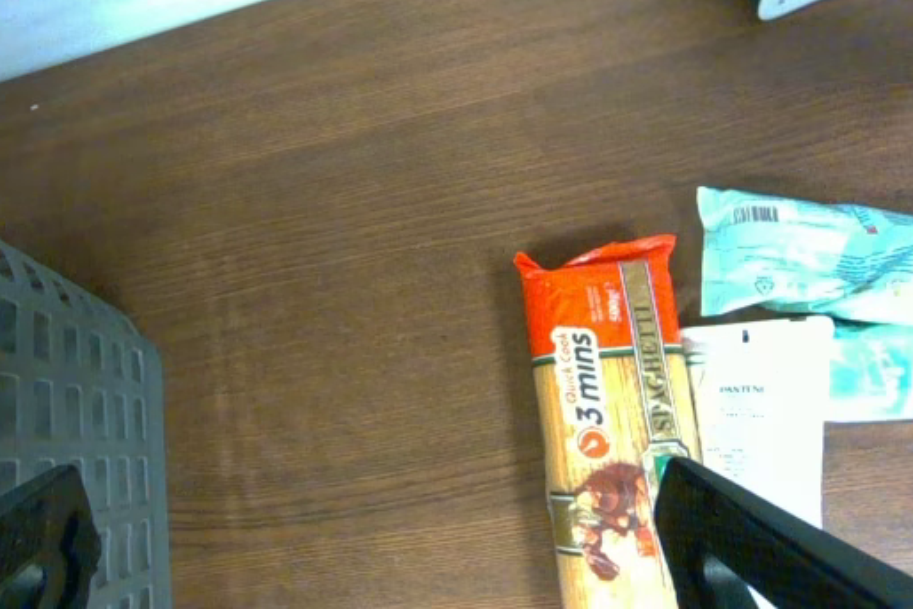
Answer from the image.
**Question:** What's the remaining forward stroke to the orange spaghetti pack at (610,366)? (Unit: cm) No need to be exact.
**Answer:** Approximately 20 cm

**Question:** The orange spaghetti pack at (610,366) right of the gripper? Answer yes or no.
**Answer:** Yes

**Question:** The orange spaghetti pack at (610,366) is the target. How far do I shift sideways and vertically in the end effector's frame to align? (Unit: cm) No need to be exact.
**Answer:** Right by 13 cm; down by 11 cm

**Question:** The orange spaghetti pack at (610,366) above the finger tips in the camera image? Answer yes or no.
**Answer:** Yes

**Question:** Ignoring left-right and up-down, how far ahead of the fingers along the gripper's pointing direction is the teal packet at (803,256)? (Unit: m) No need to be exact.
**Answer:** Approximately 0.23 m

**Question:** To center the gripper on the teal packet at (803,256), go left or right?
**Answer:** Right

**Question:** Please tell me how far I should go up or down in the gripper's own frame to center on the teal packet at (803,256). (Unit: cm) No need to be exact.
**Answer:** Down by 5 cm

